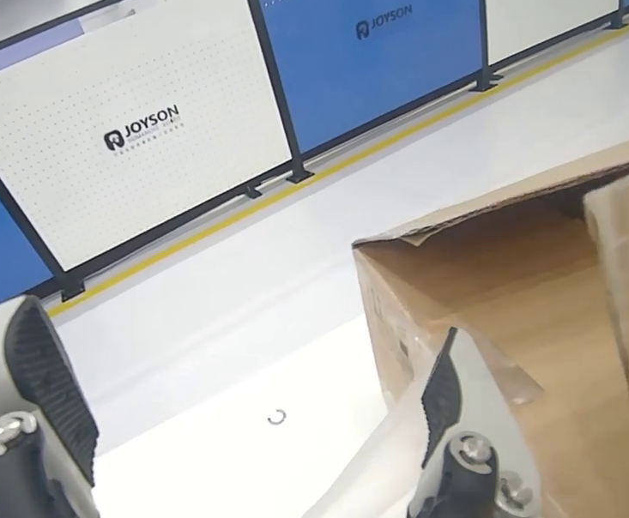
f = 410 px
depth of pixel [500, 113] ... 258 centimeters
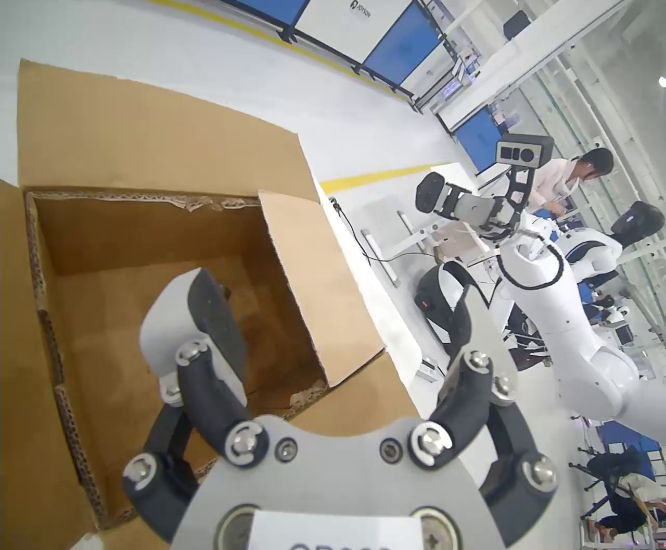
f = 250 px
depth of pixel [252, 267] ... 43 centimeters
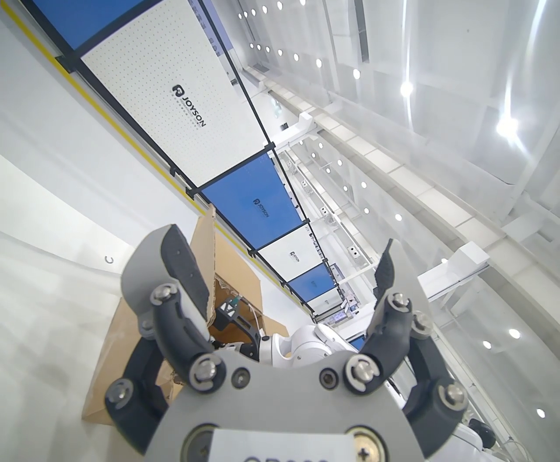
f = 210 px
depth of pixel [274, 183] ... 277 centimeters
